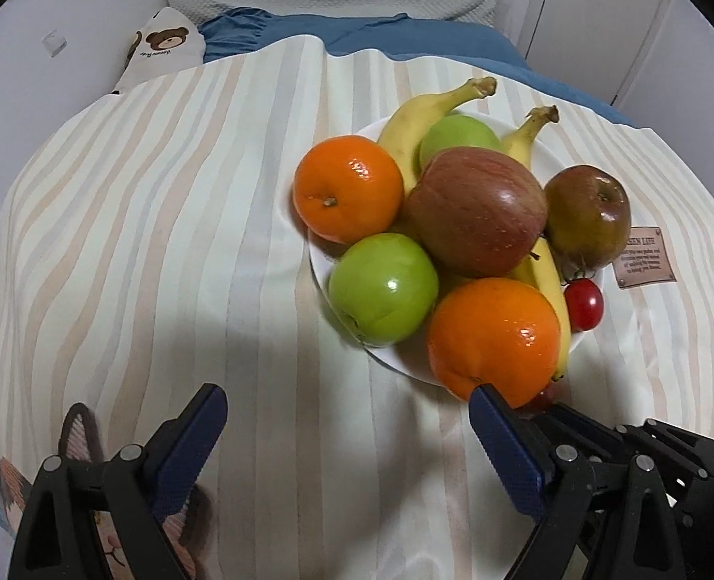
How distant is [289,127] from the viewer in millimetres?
192

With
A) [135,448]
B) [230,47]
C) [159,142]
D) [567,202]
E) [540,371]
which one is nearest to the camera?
[135,448]

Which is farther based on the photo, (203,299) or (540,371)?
(203,299)

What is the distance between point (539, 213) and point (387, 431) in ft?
0.389

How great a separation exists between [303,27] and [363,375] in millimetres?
1205

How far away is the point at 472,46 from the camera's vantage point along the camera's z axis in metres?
0.794

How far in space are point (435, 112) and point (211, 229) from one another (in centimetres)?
15.7

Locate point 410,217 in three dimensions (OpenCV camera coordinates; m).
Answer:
(0.025, -0.034, 0.143)

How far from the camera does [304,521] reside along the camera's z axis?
113mm

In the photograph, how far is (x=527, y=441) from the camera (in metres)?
0.071

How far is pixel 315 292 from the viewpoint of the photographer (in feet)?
0.532

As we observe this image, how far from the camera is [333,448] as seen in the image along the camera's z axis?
132mm

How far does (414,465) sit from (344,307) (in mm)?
84

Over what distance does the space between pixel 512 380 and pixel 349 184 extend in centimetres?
11.2

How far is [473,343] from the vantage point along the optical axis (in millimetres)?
116

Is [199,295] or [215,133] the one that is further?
[215,133]

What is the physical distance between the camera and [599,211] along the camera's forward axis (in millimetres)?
125

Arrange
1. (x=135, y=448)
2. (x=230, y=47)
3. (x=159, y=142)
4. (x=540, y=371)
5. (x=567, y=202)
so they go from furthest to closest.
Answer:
(x=230, y=47), (x=159, y=142), (x=567, y=202), (x=540, y=371), (x=135, y=448)

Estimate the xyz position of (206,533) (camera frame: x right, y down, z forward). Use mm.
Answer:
(-67, 110, 99)

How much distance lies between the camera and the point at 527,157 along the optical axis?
0.176 meters

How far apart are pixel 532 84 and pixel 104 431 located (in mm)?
443

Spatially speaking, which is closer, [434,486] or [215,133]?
[434,486]

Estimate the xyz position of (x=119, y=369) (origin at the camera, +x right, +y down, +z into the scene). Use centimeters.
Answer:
(-12.0, 4.0, 12.4)
